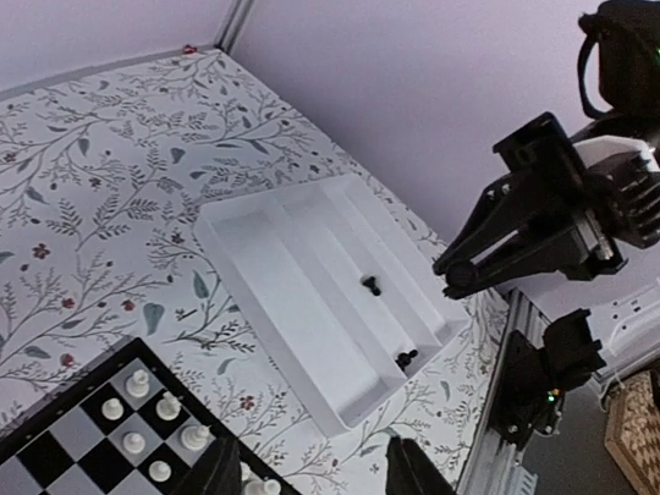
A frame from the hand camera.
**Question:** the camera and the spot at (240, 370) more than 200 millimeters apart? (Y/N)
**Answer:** Y

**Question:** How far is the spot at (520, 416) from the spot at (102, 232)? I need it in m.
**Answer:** Around 0.552 meters

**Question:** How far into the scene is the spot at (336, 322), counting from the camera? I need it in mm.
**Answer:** Around 453 millimeters

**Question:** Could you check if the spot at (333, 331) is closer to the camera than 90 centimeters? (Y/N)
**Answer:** Y

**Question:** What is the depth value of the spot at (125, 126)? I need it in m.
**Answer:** Around 0.467 meters

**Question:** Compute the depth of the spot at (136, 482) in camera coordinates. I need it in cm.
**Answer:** Around 24.4 centimeters

